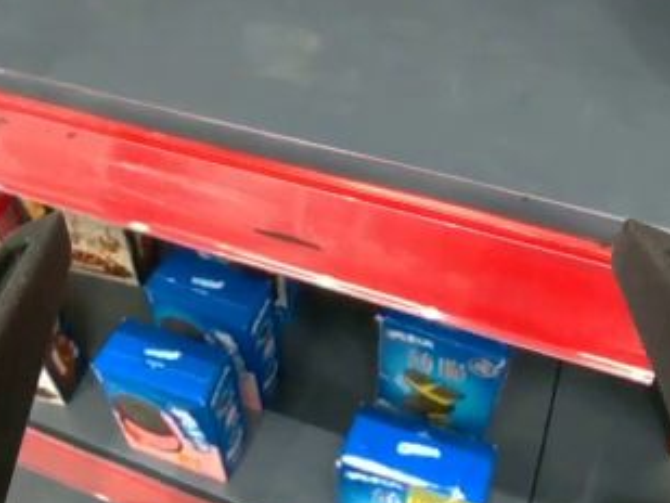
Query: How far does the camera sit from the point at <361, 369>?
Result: 67 cm
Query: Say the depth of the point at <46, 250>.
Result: 11 cm
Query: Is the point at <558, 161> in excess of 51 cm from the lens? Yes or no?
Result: no
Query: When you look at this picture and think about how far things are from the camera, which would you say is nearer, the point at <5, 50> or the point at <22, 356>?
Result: the point at <22, 356>
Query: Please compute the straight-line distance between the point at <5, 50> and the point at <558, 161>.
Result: 23 cm
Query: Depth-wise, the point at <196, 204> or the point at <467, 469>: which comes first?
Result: the point at <196, 204>
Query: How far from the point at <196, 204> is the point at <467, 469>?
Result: 30 cm
